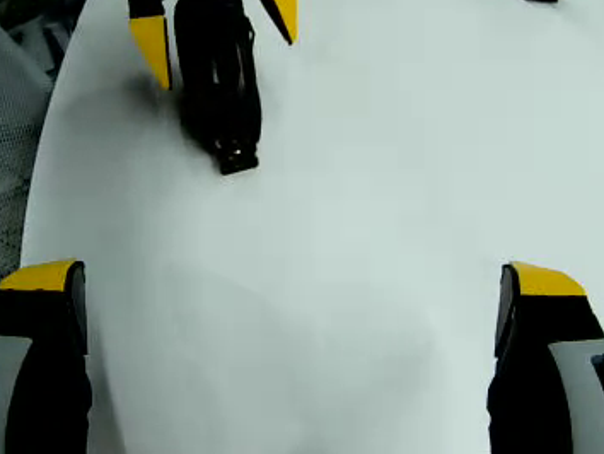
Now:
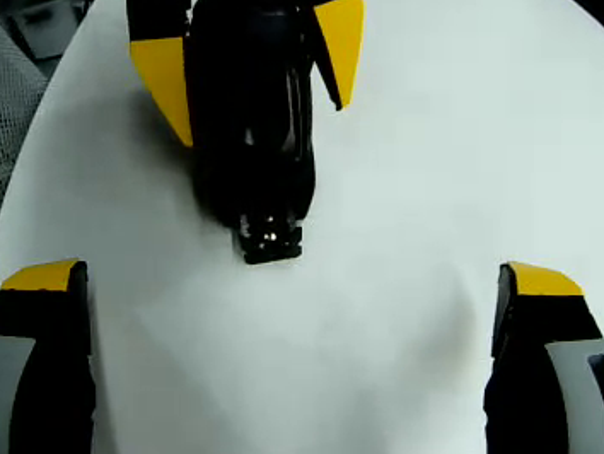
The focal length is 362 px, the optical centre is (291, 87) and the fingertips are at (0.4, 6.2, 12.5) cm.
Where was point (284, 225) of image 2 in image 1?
[245, 144]
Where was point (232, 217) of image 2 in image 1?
[208, 141]
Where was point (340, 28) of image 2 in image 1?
out of view
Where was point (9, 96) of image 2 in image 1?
[24, 97]
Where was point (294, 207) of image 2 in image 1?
[250, 133]
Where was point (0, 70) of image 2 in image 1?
[15, 75]
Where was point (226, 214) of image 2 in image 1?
[203, 140]
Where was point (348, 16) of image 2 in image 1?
out of view
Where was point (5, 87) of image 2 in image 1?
[20, 90]
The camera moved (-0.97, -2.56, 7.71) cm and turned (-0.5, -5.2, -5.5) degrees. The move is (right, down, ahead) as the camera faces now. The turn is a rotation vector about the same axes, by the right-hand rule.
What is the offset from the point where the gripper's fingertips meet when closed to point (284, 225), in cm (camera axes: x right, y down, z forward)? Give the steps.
In image 1: (245, 144)
Lens distortion: too large to triangulate
Depth by eye ≈ 13.8 cm
Right of the camera ≈ -0.3 cm
Down from the camera ≈ 5.6 cm
Offset = (right, down, depth) - fingertips = (-0.3, 5.6, 13.8) - (0.4, 6.2, 12.5) = (-0.7, -0.6, 1.3) cm
If I closed now, would that point be between the fingertips? maybe
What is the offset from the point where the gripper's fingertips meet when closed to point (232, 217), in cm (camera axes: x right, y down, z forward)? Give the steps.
In image 1: (208, 141)
Lens distortion: small
Corrected for the turn = (208, 141) rotated by (0.5, 5.2, 5.5) degrees = (237, 130)
Disparity in y = 130 - 217 = -87 px
Pixels from centre = 130 - 87 = 43 px
Depth = (focal length × move down - pixels from centre × move ahead) / disparity = (362 × (-2.56) - 43 × 7.71) / (-87) = (-926.72 - 331.53) / (-87) = -1258.25 / (-87) = 14.5 cm
Right of the camera ≈ -2.5 cm
Down from the camera ≈ 5.5 cm
Offset = (right, down, depth) - fingertips = (-2.5, 5.5, 14.5) - (0.4, 6.2, 12.5) = (-2.9, -0.7, 2.0) cm
If I closed now, would that point be between the fingertips? no
